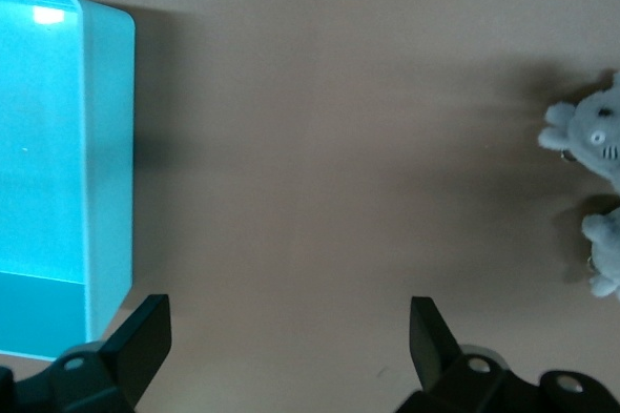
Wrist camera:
Which border of the frame, left or right, lies nearest the blue container at column 54, row 49?
[a] right
[b] left

b

If I flick the plush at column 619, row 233 sideways toward whichever left-or-right border of the image is closest, does it go left or right?
[a] right
[b] left

a

